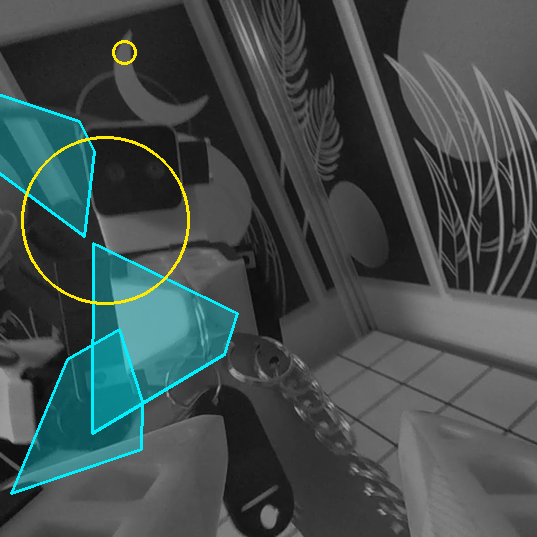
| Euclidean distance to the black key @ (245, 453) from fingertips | 0.063 m. |
